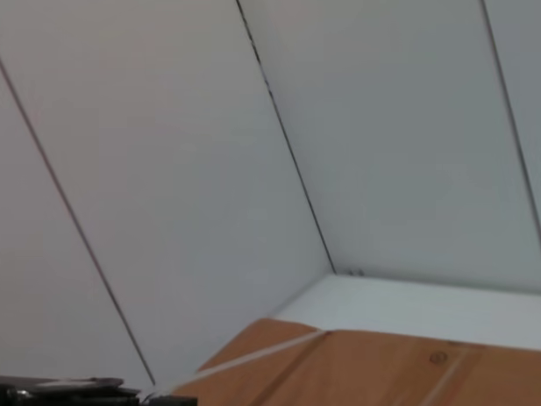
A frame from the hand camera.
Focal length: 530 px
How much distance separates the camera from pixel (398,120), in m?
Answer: ~0.746 m.
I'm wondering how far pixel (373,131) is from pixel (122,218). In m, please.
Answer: ~0.388 m.
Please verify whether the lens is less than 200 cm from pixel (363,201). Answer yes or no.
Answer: Yes.
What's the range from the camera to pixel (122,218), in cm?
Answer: ~76.5 cm.
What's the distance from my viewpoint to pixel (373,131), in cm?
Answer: ~78.6 cm.
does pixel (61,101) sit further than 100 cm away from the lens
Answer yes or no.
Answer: No.
